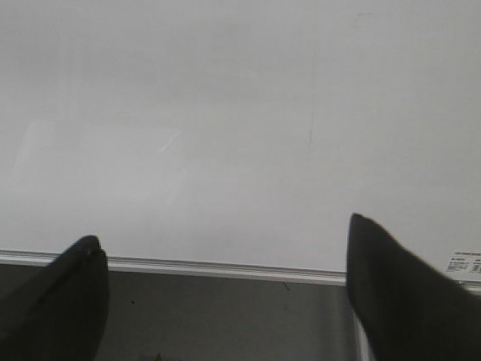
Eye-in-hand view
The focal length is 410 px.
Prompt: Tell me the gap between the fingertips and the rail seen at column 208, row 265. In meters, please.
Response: 0.294 m.

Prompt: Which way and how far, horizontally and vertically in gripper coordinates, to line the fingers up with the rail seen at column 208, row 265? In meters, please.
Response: Left 0.018 m, down 0.173 m.

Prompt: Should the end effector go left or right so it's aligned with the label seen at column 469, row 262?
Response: Right.

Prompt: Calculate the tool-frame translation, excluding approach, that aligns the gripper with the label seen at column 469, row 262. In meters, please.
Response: Right 0.226 m, down 0.164 m.

